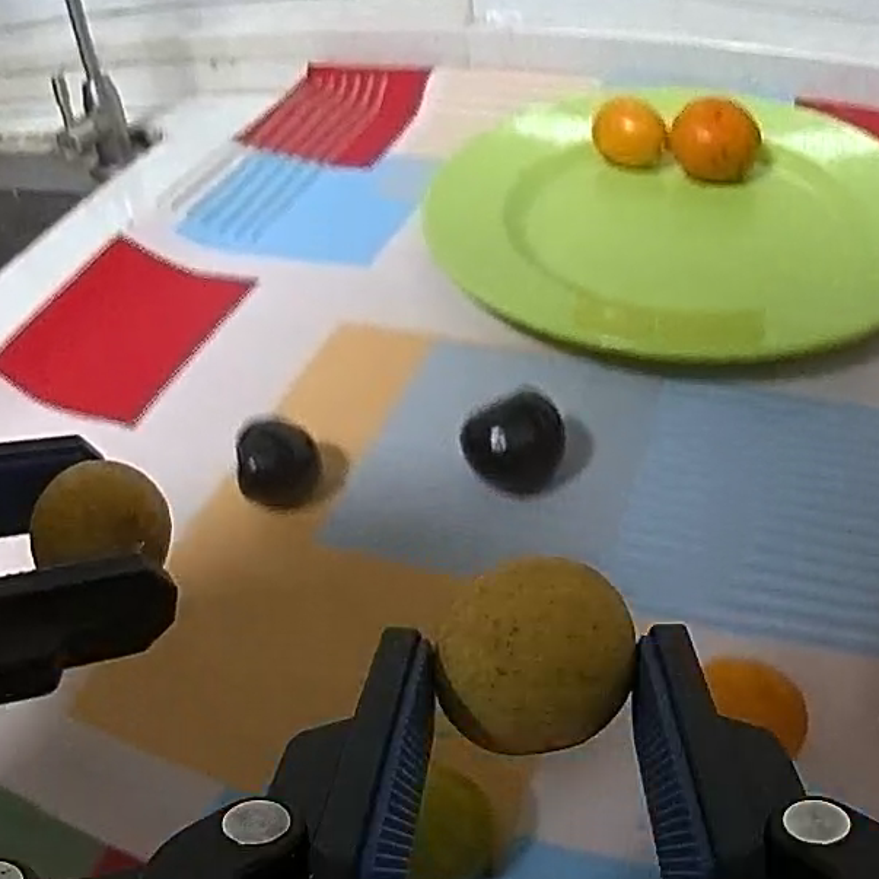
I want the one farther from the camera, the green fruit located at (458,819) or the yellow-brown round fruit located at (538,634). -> green fruit
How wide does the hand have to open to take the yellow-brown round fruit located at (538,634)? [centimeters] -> 2.5
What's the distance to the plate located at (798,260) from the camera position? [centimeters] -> 34.6
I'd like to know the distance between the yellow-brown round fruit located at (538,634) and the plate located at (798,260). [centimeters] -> 27.4
